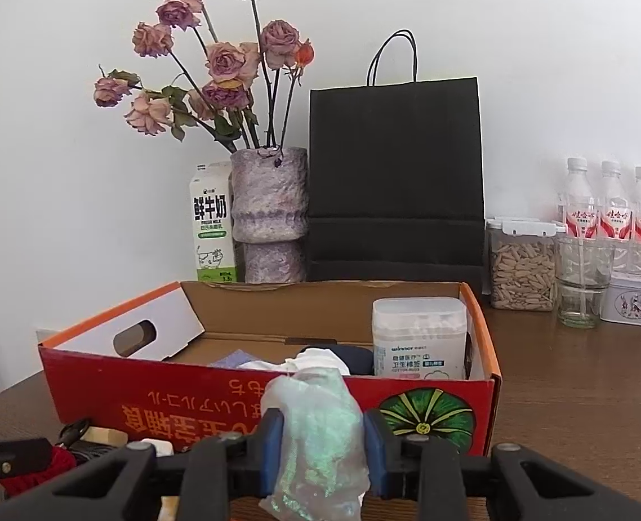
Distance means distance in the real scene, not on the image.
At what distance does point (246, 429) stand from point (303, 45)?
1.490ft

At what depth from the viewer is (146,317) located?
404 millimetres

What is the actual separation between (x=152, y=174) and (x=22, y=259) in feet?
2.09

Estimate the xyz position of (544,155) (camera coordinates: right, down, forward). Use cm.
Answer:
(35.3, -17.9, 58.9)

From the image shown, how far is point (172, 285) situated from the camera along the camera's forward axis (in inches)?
18.51

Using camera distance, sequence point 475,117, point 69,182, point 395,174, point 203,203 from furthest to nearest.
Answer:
1. point 69,182
2. point 203,203
3. point 395,174
4. point 475,117

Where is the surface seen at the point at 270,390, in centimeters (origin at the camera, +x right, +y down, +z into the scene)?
(-1.8, 4.6, 14.3)

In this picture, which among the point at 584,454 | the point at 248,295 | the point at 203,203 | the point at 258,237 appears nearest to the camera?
the point at 584,454

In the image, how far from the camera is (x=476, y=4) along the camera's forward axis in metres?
0.58

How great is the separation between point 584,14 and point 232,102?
1.973ft

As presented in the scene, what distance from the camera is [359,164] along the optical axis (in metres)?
0.59

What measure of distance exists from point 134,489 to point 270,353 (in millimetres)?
368

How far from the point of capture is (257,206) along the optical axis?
2.077ft

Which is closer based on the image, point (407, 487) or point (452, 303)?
point (407, 487)

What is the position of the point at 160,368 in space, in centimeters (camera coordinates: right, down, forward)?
(-9.8, 6.3, 23.6)

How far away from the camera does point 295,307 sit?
0.45 m

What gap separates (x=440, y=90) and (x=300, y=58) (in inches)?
7.61

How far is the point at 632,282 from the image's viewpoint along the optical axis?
0.45 m

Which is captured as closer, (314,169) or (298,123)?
(314,169)

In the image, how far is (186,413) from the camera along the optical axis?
0.24 m

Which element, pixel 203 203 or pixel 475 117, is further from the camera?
pixel 203 203

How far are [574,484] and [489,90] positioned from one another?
667 millimetres

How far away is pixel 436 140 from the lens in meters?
0.54
